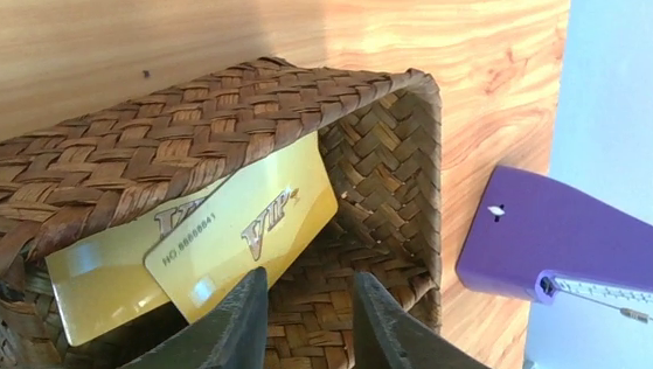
**is the surface at column 129, row 58 further away than 0.3 meters from cam**
no

**Depth of the surface at column 129, row 278 from the viewer?**
Estimated at 0.156 meters.

**Answer this for the image: the surface at column 556, row 224 closer to the camera than the surface at column 306, row 5?**
no

